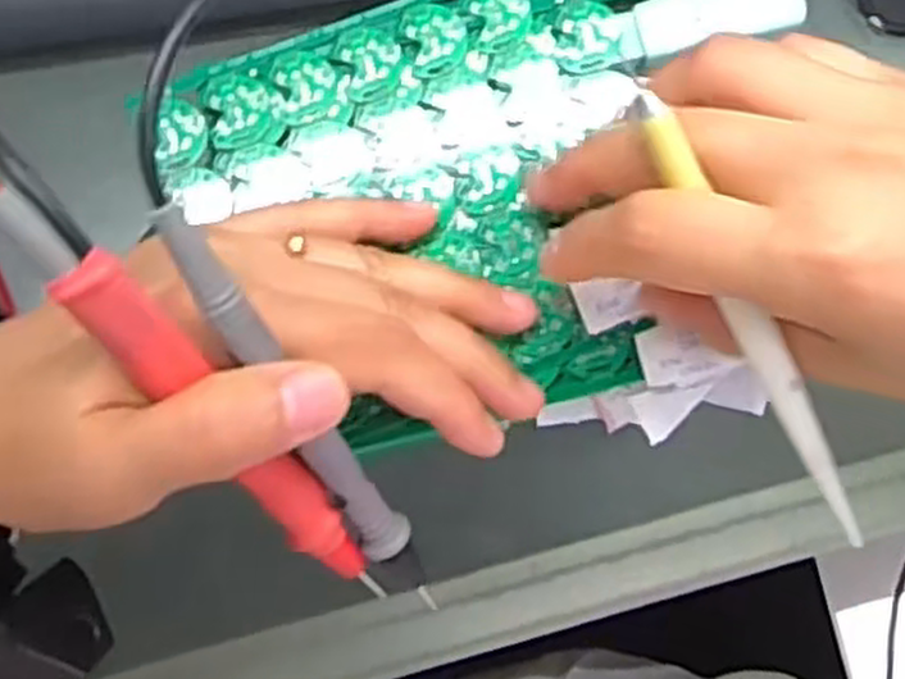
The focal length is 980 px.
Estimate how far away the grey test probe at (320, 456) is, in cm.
23.3
